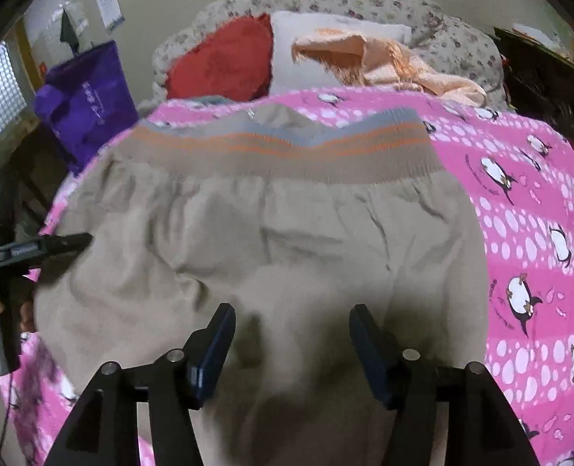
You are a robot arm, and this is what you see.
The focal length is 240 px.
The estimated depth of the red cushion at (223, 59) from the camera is 57.4 centimetres.
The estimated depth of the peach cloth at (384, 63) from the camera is 42.0 centimetres.
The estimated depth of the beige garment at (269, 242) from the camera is 15.2 centimetres.
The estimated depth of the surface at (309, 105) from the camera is 31.2 centimetres.
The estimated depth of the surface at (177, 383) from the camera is 6.1 centimetres.
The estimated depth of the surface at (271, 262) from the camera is 14.8 centimetres.
